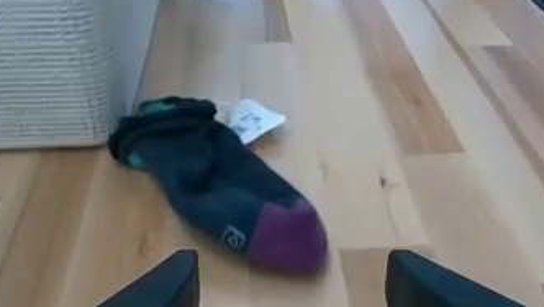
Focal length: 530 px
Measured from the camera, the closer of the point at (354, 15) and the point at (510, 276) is the point at (510, 276).
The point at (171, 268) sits 0.09 m from the camera.
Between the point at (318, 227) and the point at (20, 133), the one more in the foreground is the point at (318, 227).
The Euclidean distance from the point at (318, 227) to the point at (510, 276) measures 0.09 m.
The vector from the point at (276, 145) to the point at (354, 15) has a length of 0.21 m.
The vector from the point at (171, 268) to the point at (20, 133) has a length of 0.25 m.
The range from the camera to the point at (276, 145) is 0.33 m.
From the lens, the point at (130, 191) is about 0.29 m away.
